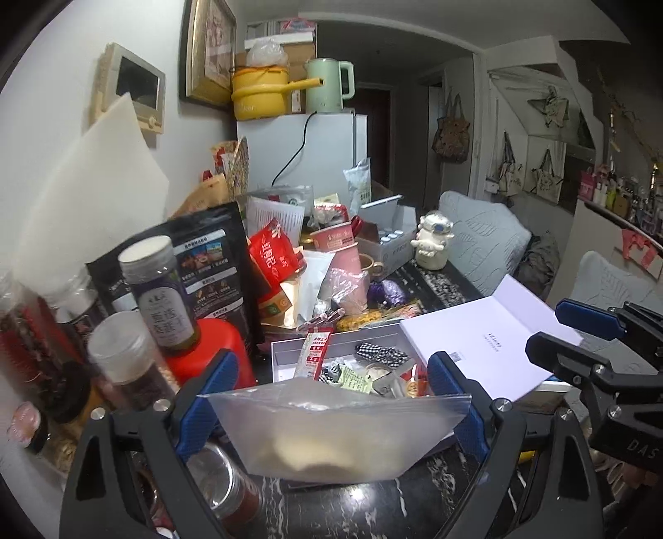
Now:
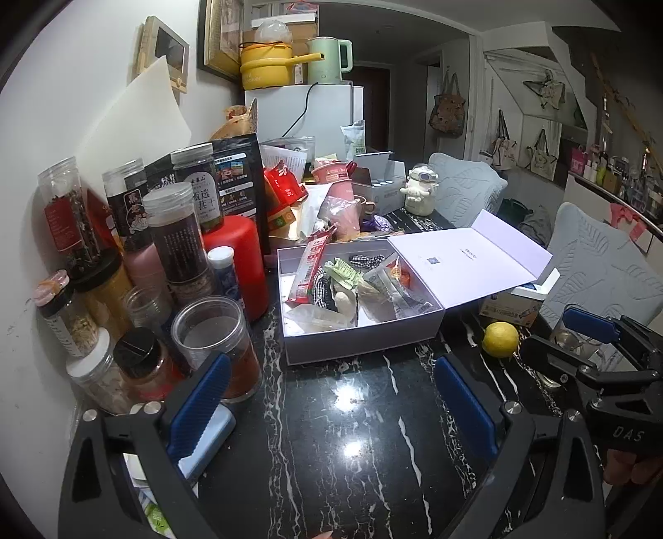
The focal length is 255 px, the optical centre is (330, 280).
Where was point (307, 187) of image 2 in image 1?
[305, 254]
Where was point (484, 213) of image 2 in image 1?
[507, 279]
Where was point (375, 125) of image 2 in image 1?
[375, 150]
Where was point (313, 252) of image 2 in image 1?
[314, 353]
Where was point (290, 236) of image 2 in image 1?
[286, 324]
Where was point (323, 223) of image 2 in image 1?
[325, 305]
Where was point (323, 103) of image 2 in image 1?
[323, 135]
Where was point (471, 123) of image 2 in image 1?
[476, 148]
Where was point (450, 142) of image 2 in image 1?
[454, 168]
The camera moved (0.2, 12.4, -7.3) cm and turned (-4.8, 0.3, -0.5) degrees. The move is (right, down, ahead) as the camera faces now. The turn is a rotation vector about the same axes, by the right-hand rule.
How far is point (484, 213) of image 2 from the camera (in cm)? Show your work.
In image 1: (507, 279)
Lens distortion: too large to triangulate
Depth by eye ≈ 50.1 cm
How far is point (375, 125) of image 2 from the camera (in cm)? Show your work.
In image 1: (375, 150)
Lens distortion: too large to triangulate
Depth by eye ≈ 338.7 cm
